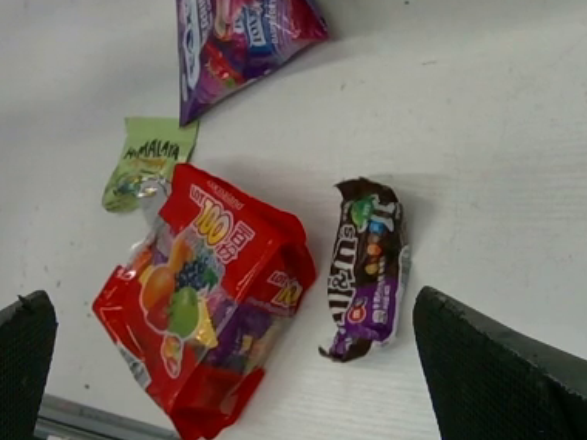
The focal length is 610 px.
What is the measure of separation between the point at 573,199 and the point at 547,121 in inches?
1.89

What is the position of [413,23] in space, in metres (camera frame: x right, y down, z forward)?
(0.079, -0.131, 0.412)

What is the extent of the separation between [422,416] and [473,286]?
8.5cm

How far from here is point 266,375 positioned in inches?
17.45

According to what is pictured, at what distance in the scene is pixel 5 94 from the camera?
2.247ft

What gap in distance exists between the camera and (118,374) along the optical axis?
20.77 inches

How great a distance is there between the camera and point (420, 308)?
143mm

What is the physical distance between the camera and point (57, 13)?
2.114 feet

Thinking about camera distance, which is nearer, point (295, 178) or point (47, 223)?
point (295, 178)

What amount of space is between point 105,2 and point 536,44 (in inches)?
16.65

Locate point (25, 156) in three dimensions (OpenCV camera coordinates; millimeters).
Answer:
(-295, -70, 645)

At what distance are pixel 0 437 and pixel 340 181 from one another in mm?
338

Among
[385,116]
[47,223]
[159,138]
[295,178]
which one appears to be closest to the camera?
[385,116]

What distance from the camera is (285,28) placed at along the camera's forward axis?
0.413 meters

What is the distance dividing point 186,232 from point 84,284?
0.609ft

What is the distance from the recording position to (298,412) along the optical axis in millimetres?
425

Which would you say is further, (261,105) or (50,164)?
(50,164)

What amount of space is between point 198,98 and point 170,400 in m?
0.232

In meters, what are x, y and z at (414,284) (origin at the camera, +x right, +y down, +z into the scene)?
(0.075, 0.041, 0.391)

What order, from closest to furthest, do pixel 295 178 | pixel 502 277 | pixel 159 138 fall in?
1. pixel 502 277
2. pixel 295 178
3. pixel 159 138

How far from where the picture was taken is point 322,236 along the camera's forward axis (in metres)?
0.431

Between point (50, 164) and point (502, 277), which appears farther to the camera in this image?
point (50, 164)

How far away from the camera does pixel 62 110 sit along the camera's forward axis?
61.8cm
